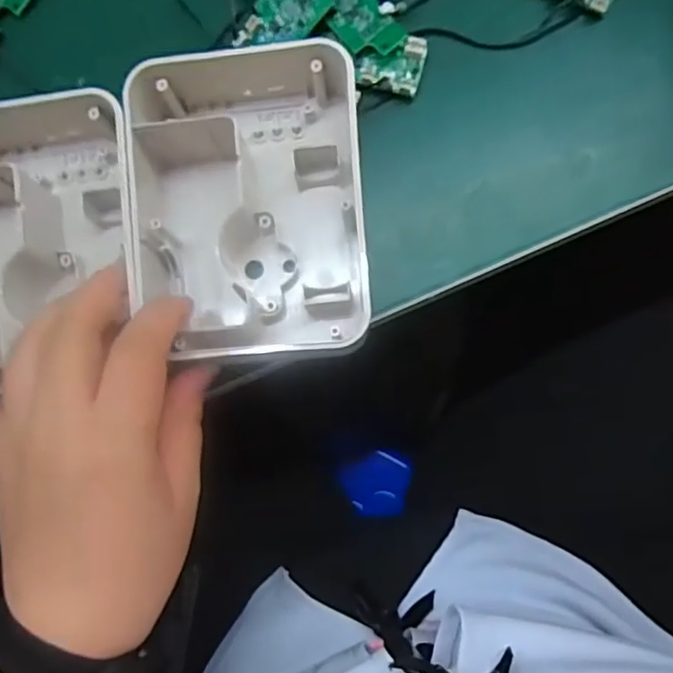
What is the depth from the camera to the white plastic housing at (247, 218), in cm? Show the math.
Edge pixels: (245, 48), (245, 358)
Real size across the view ≈ 14.1 cm
Apparent size = 358 - 48 = 310 px
Focal length ≈ 610 px
Depth = focal length · real size / apparent size = 610 · 14.1 / 310 = 27.7 cm
